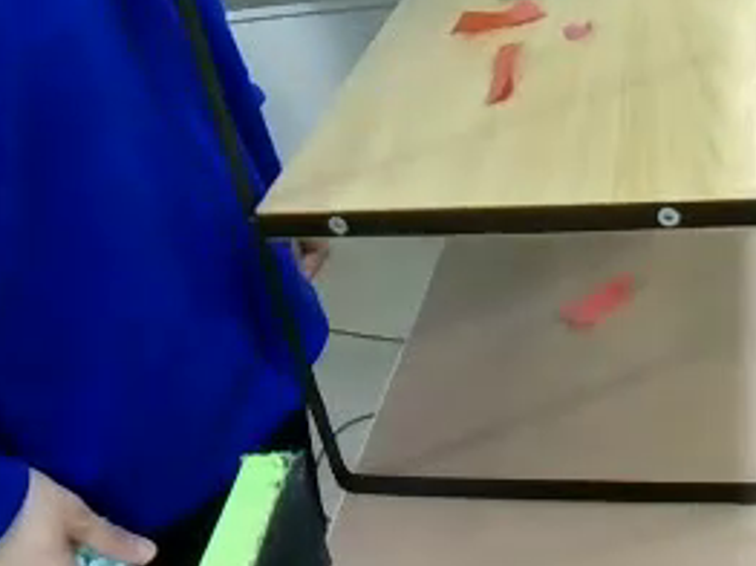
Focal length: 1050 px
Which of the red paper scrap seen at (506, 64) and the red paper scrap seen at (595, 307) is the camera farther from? red paper scrap seen at (595, 307)
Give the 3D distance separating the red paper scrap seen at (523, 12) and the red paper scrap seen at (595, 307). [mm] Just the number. 169
